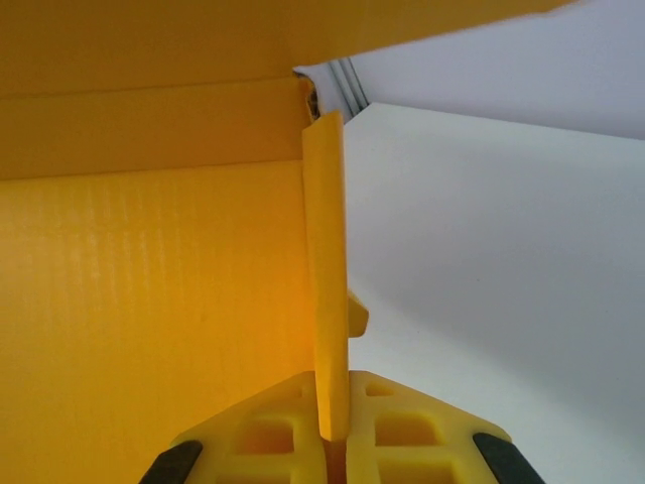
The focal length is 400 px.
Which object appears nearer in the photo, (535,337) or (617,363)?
(617,363)

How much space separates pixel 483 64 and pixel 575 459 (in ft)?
1.33

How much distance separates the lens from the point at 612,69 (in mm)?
347

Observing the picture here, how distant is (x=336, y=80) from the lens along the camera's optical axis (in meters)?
0.66

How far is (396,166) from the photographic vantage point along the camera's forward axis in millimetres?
539

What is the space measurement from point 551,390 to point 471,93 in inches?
14.89

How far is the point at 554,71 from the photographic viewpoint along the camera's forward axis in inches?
15.41

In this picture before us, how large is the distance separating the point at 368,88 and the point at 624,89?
413 mm

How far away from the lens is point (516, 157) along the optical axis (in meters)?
0.44

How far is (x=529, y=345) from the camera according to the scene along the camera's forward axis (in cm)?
29.7

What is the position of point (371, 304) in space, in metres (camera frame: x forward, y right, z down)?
(0.394, 0.047, 0.062)

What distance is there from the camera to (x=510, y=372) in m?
0.29

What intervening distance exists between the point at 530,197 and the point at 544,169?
0.04 metres

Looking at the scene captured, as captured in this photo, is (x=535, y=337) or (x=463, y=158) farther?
(x=463, y=158)

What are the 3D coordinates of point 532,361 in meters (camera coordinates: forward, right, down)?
(0.288, 0.153, 0.088)

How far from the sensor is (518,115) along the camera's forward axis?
1.545 ft

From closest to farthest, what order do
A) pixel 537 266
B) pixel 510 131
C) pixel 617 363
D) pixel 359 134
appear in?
pixel 617 363 → pixel 537 266 → pixel 510 131 → pixel 359 134
